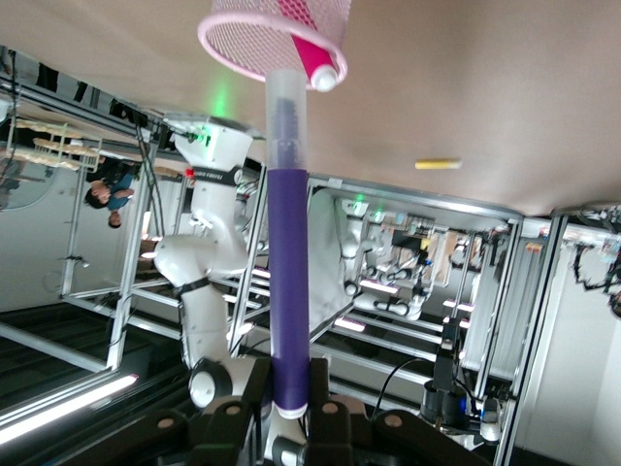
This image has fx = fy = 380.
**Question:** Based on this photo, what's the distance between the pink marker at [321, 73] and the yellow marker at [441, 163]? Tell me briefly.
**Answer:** approx 73.7 cm

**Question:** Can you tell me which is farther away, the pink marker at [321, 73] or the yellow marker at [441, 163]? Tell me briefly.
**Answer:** The yellow marker is more distant.

